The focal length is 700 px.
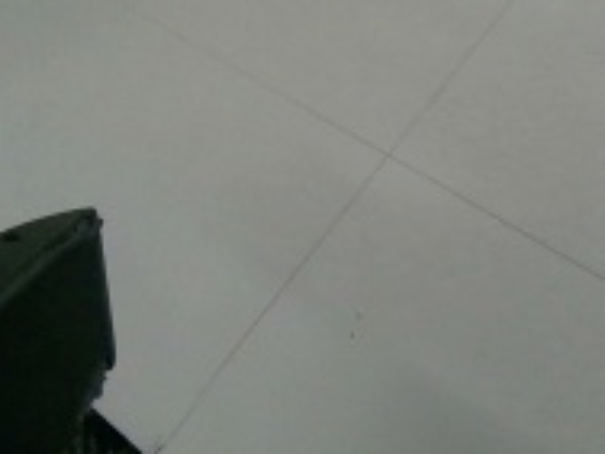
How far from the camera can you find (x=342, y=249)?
20.7 centimetres

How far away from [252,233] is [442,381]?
0.238ft

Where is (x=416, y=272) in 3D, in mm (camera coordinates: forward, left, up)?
(199, -33, -13)

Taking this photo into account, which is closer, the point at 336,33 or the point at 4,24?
the point at 336,33

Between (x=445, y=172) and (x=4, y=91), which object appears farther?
(x=4, y=91)

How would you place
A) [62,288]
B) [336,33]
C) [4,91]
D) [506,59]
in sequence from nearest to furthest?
[62,288]
[506,59]
[336,33]
[4,91]

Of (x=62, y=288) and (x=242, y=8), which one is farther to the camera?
(x=242, y=8)

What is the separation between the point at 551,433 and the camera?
172 mm

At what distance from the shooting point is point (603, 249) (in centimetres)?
18.7

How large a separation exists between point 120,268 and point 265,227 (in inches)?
1.84

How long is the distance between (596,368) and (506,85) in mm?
92

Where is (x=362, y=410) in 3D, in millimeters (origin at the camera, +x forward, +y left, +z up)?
(187, -16, -49)

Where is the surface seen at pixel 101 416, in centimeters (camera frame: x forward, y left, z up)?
(20.6, 5.5, -5.3)

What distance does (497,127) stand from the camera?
0.690 ft

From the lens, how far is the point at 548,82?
0.212m

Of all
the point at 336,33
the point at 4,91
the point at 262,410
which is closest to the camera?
the point at 262,410

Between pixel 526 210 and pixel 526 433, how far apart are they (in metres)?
0.062

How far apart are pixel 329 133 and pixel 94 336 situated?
14.8 cm

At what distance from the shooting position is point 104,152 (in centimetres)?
24.4

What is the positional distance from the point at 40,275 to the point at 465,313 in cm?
13.5

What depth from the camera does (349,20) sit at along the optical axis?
24.1 cm

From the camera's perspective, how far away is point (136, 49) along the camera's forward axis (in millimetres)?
259

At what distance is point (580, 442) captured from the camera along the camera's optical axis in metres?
0.170
